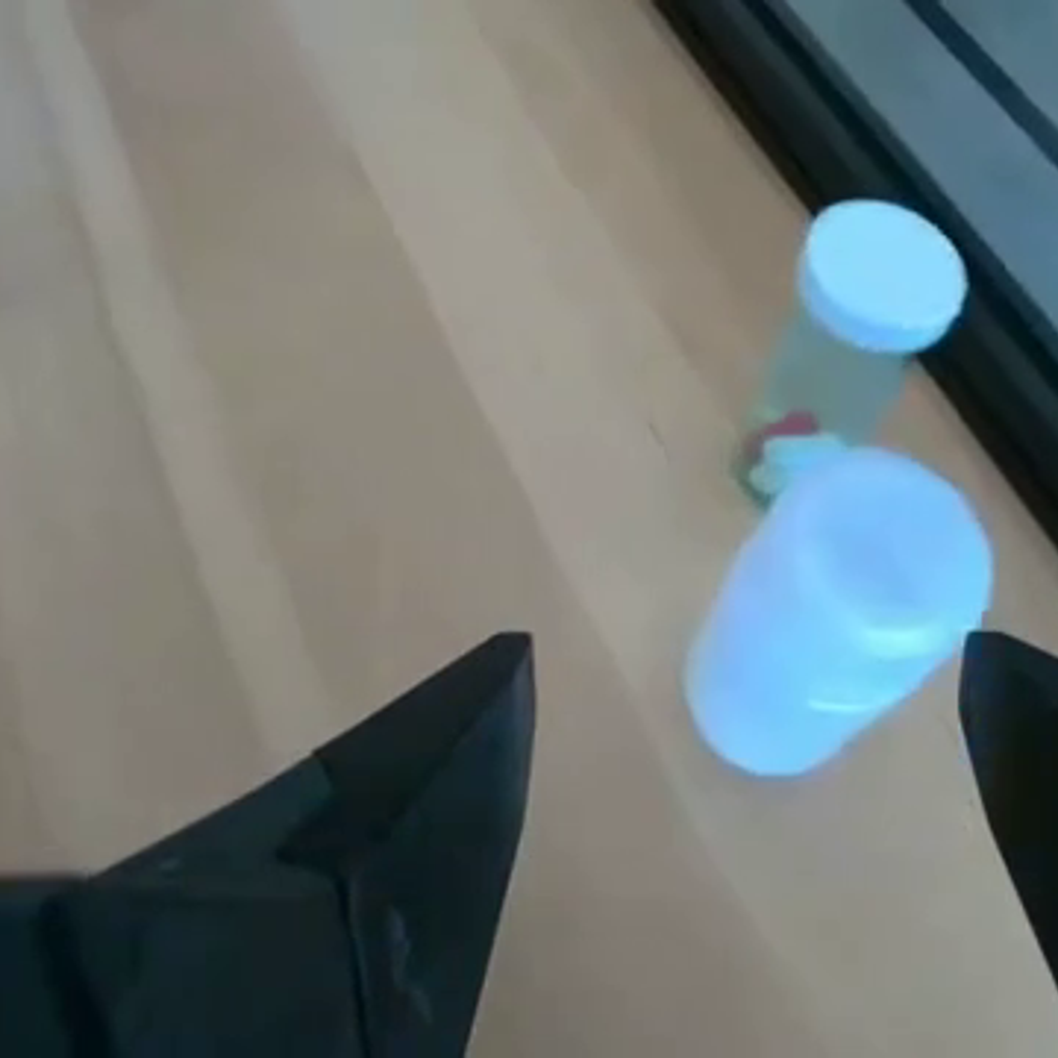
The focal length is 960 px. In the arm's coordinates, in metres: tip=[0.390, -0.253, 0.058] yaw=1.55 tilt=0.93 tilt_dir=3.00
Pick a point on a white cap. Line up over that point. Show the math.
White cap: at (868, 324)
Spot straight below the gripper: (676, 833)
Error right in the picture ≈ 0.021 m
Error up in the picture ≈ 0.062 m
Picture right, in the arm's axes = (cos(yaw), sin(yaw)) = (cos(1.55), sin(1.55)) = (0.021, 1.000)
Picture up, in the arm's axes = (-sin(yaw), cos(yaw)) = (-1.000, 0.021)
Move = error right × picture right + error up × picture up = 0.021 × (0.021, 1.000) + 0.062 × (-1.000, 0.021) = (-0.062, 0.022) m
Target = tip + move = (0.390, -0.253) + (-0.062, 0.022) = (0.328, -0.231) m
Distance to move = √((-0.062)² + 0.022²) = 0.066 m
Lined up to begin with (within 0.02 m)? 0.066 ≥ 0.02, so no
